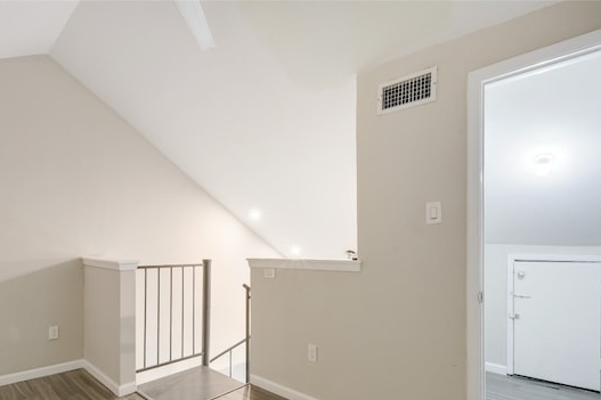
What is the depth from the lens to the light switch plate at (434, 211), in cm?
188.2
